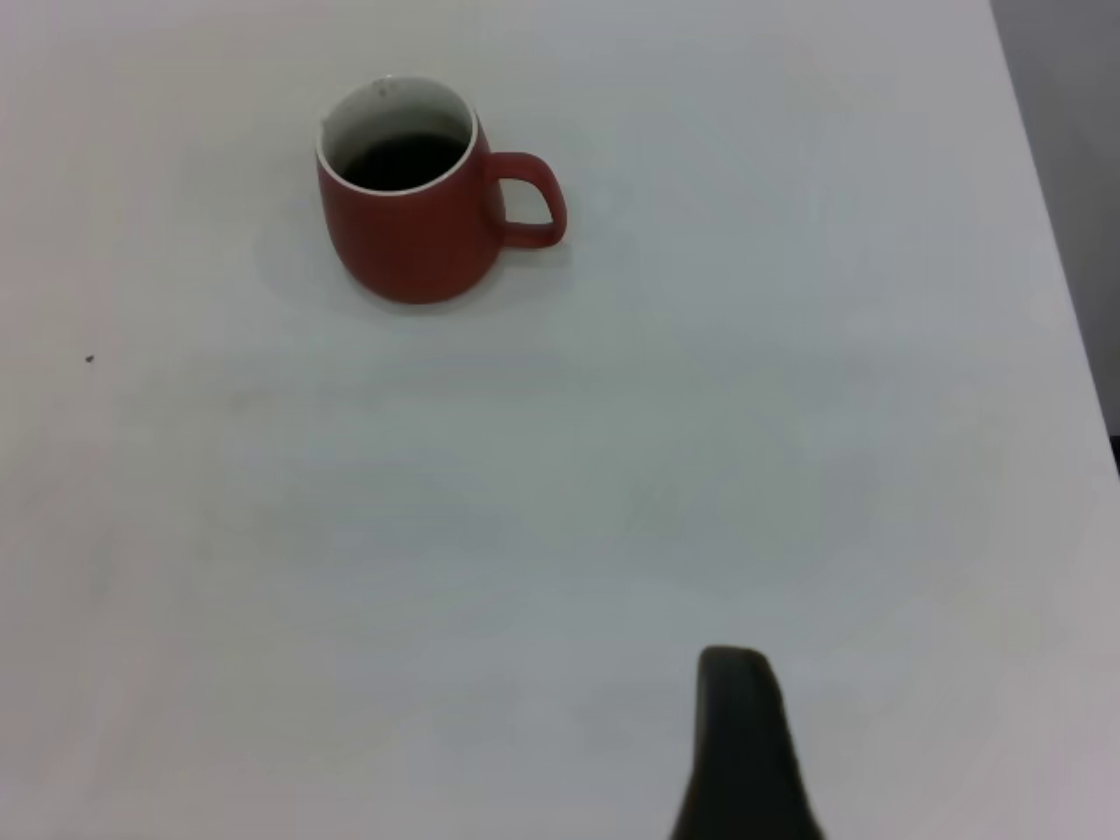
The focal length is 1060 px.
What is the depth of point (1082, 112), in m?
0.797
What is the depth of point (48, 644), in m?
0.439
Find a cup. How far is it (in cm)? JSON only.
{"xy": [405, 202], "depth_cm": 45.7}
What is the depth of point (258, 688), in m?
0.423
